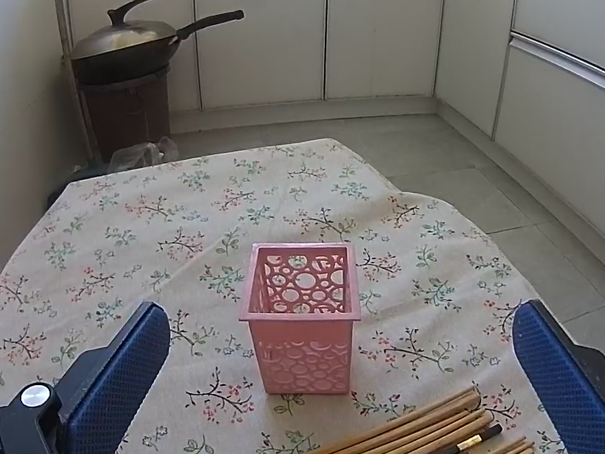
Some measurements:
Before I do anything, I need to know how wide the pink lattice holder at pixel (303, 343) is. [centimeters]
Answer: 7.6 cm
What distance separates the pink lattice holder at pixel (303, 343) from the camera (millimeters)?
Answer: 275 mm
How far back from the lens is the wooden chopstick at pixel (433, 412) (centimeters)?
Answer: 29.7 cm
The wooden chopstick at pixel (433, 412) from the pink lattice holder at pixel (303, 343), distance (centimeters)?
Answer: 12.3 cm
